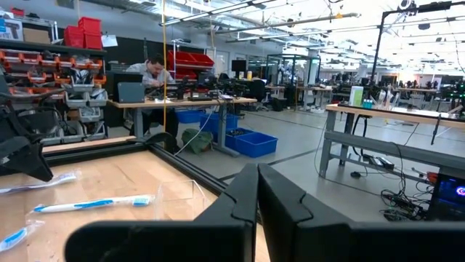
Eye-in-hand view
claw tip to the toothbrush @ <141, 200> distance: 0.393 metres
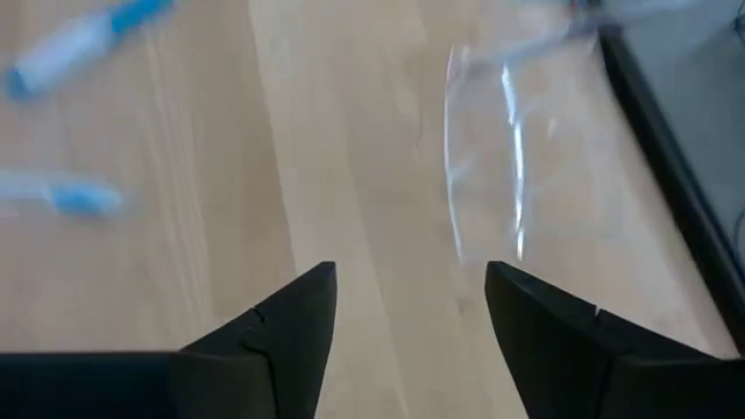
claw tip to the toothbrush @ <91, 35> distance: 0.257 metres
